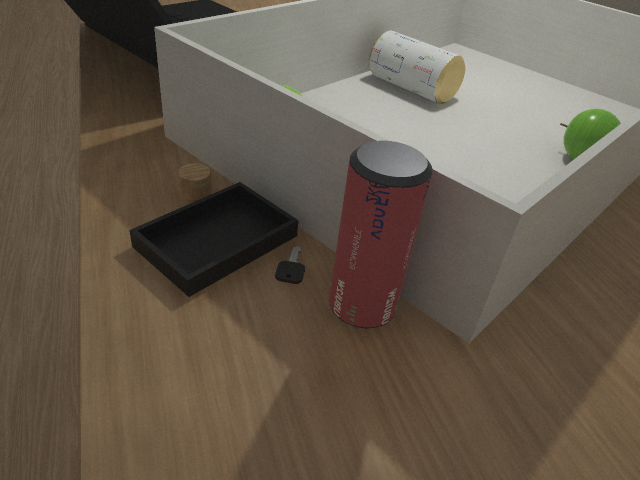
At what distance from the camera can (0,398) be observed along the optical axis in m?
1.044

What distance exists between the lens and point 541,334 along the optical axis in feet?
1.357

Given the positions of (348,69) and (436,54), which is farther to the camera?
(348,69)

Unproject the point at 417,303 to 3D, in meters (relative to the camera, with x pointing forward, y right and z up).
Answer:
(0.421, 0.077, -0.050)

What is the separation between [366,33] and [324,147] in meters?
0.404

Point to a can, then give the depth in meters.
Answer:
(377,231), 0.340 meters

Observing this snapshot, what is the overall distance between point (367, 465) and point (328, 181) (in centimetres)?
21.9

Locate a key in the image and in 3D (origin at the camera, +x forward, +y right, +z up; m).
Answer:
(291, 269), at (0.441, -0.024, -0.024)

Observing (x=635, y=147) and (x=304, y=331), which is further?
(x=635, y=147)

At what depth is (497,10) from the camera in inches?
34.42

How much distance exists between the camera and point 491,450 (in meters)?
0.332

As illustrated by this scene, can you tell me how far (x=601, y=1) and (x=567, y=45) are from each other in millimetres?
3762

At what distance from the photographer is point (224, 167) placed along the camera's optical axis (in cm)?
53.9

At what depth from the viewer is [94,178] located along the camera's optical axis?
52.2 centimetres

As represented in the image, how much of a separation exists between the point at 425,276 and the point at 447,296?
22 millimetres

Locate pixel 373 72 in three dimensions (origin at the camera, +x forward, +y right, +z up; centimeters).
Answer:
(76.8, 7.7, 24.2)

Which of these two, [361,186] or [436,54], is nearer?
[361,186]

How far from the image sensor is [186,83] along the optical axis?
0.525 m

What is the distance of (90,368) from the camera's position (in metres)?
0.351
